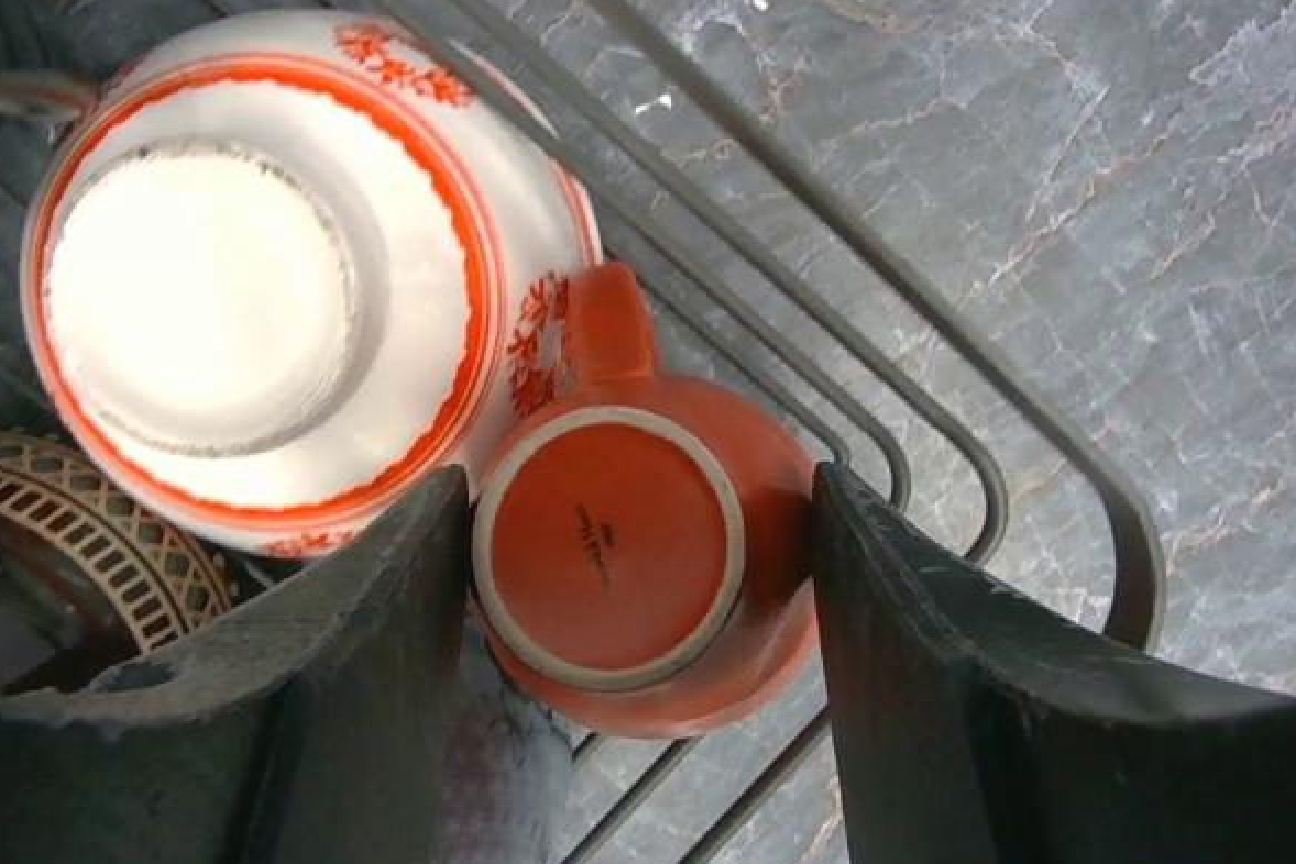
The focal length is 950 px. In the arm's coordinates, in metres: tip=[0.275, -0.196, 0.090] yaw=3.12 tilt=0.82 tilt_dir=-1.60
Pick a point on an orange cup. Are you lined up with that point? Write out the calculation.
Orange cup: at (643, 500)
Spot straight below the gripper: (655, 488)
Gap right in the image ≈ -0.002 m
Gap up in the image ≈ 0.003 m
Image right, in the arm's axes = (cos(yaw), sin(yaw)) = (cos(3.12), sin(3.12)) = (-1.000, 0.022)
Image up, in the arm's axes = (-sin(yaw), cos(yaw)) = (-0.022, -1.000)
Move = gap right × image right + gap up × image up = -0.002 × (-1.000, 0.022) + 0.003 × (-0.022, -1.000) = (0.002, -0.003) m
Target = tip + move = (0.275, -0.196) + (0.002, -0.003) = (0.277, -0.199) m
Length of the move = √(0.002² + (-0.003)²) = 0.004 m
Lined up (within 0.02 m)? 0.004 < 0.02, so yes
